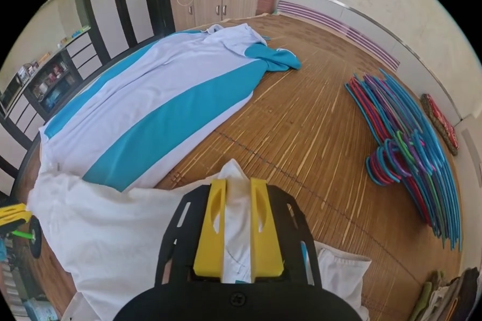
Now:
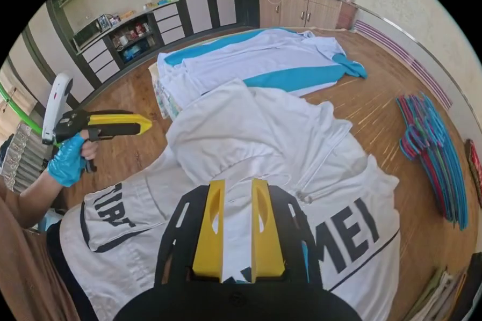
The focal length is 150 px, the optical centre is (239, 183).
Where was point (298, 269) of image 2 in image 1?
on the gripper
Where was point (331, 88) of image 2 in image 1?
[243, 111]
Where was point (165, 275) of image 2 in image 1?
on the gripper
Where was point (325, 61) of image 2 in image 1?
[237, 61]
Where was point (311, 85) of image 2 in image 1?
[205, 120]
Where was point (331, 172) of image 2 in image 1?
hidden
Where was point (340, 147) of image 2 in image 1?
hidden
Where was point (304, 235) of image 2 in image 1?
on the gripper
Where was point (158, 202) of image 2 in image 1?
out of view
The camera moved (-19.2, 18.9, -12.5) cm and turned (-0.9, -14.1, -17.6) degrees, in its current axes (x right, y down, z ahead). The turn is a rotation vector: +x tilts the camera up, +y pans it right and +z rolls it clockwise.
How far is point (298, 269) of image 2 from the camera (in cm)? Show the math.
Same point in image 1: it moves with the camera, so can't triangulate
Depth ≈ 5.8 cm
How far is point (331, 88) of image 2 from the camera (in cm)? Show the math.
Same point in image 1: (243, 111)
Lens distortion: too large to triangulate
Depth ≈ 38.9 cm
